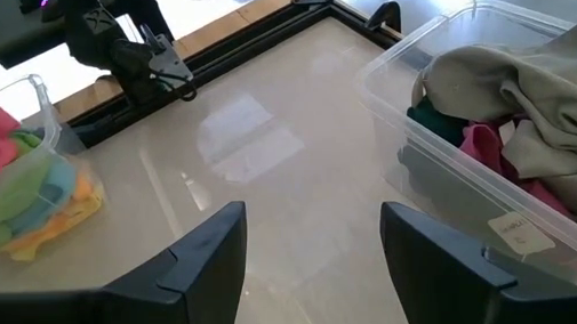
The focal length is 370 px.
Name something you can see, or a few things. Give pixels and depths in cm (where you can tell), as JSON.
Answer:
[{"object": "magenta towel", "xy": [482, 152]}, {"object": "dark green towel", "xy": [437, 118], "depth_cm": 35.3}, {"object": "yellow towel", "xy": [61, 226], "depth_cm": 49.3}, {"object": "cyan towel", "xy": [56, 188], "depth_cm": 46.1}]

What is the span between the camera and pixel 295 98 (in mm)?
577

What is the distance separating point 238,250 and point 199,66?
0.627m

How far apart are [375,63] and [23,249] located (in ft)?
1.627

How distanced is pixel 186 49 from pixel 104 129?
224mm

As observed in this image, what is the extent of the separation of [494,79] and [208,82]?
0.464 metres

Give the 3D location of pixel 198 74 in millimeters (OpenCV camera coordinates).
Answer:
(-160, -154, 647)

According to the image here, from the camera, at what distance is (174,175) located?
532 mm

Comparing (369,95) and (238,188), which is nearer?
(369,95)

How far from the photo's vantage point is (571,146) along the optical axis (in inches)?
10.56

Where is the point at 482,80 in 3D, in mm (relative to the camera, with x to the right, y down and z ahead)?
(175, -74, 333)

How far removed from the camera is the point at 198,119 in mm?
598

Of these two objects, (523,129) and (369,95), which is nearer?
(523,129)

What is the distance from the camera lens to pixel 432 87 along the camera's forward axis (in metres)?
0.358

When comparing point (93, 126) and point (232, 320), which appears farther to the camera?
point (93, 126)

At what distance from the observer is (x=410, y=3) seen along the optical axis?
210.2cm

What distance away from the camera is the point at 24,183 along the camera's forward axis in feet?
1.386

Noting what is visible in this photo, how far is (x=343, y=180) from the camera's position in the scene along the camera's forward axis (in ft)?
1.527
